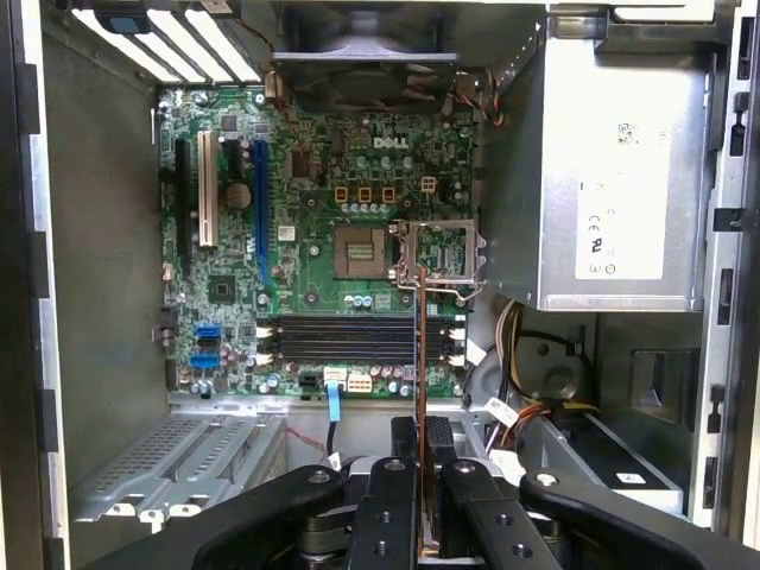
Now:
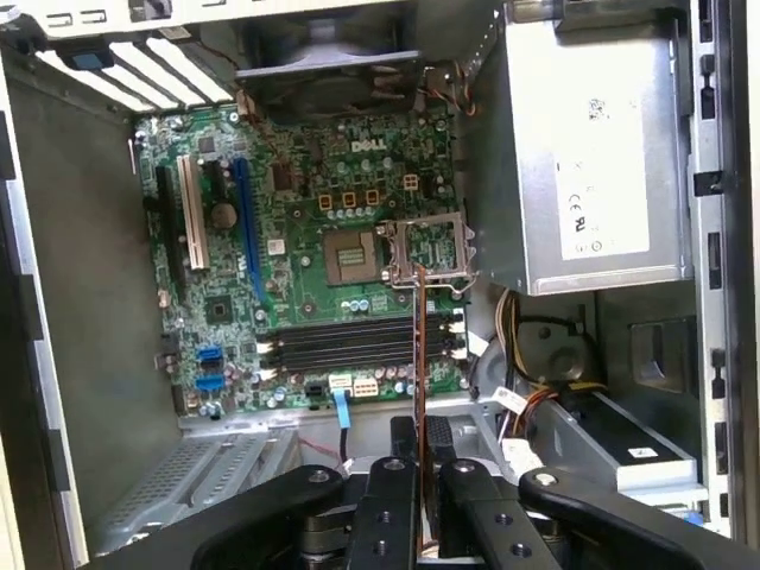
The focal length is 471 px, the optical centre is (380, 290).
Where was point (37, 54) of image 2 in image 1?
[73, 11]
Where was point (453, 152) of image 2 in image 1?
[473, 159]
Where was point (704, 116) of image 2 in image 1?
[732, 153]
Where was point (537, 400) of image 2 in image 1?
[529, 415]
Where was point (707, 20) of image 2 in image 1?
[745, 58]
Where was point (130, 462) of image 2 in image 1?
[117, 431]
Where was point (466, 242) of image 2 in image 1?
[476, 251]
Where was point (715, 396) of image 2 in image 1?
[710, 430]
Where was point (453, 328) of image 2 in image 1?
[453, 334]
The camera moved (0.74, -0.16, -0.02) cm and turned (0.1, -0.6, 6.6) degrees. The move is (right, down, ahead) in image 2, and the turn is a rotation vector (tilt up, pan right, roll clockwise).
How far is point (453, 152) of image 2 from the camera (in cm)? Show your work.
Same point in image 1: (473, 159)
Lens distortion: small
Without the rotation = (473, 159) rotated by (-0.1, 0.6, -6.6) degrees = (462, 150)
Parallax in x = 462 - 453 = 9 px, too small to triangulate
Depth ≈ 36.7 cm
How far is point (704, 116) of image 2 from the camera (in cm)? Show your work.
Same point in image 1: (732, 153)
Lens distortion: small
Without the rotation = (732, 153) rotated by (-0.1, 0.6, -6.6) degrees = (721, 113)
Parallax in x = 721 - 704 = 17 px
Pixels from centre = 721 - 380 = 341 px
Depth = (focal length × move right - pixels from centre × move ahead) / parallax = (471 × 0.74 - 341 × (-0.02)) / 17 = (348.54 - (-6.82)) / 17 = 355.36 / 17 = 20.9 cm
